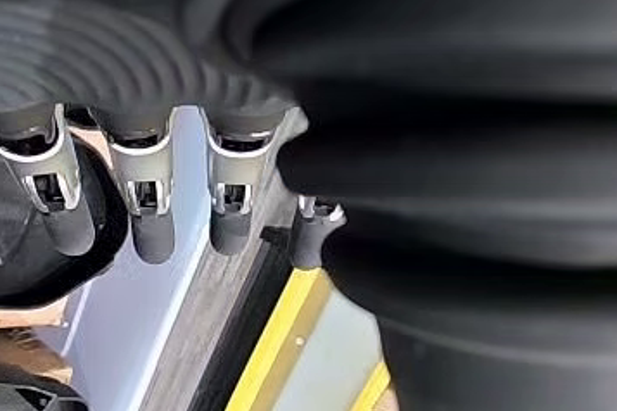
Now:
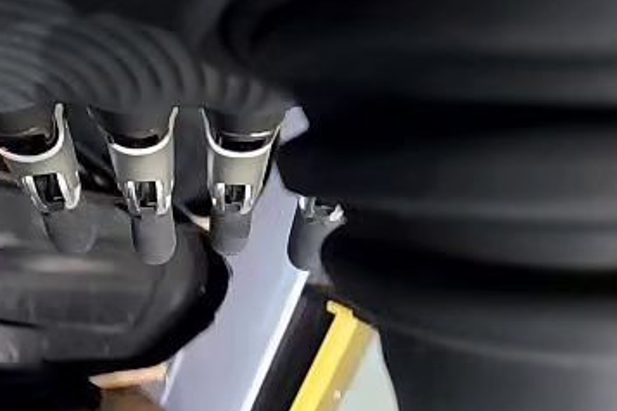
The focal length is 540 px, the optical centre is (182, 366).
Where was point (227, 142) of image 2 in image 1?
on the gripper
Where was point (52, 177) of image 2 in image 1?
on the gripper
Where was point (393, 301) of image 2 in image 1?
on the gripper
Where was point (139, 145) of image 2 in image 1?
on the gripper
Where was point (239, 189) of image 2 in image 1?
on the gripper
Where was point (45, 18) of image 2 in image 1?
on the gripper
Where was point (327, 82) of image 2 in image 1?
on the gripper
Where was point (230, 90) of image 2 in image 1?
on the gripper
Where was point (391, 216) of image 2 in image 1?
on the gripper
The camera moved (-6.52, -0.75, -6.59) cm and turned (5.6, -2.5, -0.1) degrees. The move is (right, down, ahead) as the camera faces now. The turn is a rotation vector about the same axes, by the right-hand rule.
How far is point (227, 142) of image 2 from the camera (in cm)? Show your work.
Match in image 1: it moves with the camera, so can't triangulate
Depth ~ 13.9 cm
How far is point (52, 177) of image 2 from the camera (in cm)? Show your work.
Match in image 1: it moves with the camera, so can't triangulate
Depth ~ 14.4 cm
